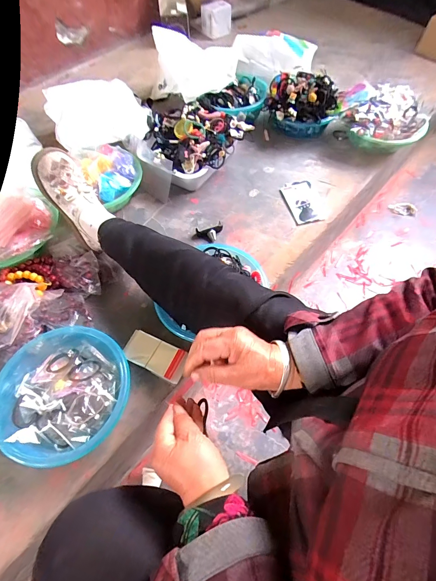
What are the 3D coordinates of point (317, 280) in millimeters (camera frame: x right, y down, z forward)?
(294, -29, 922)

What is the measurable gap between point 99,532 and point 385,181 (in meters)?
1.203

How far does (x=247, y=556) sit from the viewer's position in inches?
10.01

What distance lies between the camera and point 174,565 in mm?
259

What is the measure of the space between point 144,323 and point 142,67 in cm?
115.1

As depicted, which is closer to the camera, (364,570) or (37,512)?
(364,570)

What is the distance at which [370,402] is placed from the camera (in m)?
0.224

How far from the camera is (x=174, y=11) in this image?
128.9 centimetres

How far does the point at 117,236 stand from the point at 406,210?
0.968 m

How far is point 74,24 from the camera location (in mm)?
1211

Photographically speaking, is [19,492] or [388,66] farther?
[388,66]

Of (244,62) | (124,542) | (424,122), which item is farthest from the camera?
(244,62)

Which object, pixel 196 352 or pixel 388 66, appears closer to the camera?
pixel 196 352

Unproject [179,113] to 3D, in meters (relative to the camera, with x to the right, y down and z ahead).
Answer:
(-0.103, -0.476, 0.835)

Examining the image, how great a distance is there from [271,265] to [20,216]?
560 mm

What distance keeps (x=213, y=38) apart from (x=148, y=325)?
143.0cm

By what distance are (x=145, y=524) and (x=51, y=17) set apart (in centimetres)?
158.7

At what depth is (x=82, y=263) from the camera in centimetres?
68.6

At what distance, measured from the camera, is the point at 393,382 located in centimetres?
22.2

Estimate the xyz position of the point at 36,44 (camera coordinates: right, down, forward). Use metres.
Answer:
(-0.668, -0.907, 1.146)

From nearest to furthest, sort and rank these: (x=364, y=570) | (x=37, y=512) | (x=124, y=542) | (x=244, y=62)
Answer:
(x=364, y=570), (x=124, y=542), (x=37, y=512), (x=244, y=62)

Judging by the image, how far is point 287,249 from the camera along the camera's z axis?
76.3 centimetres

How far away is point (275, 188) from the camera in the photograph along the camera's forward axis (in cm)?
86.9
